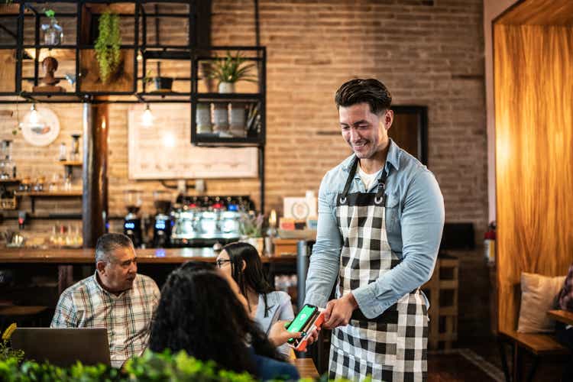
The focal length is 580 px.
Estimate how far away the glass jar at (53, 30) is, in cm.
508.2
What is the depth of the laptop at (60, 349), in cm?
201.4
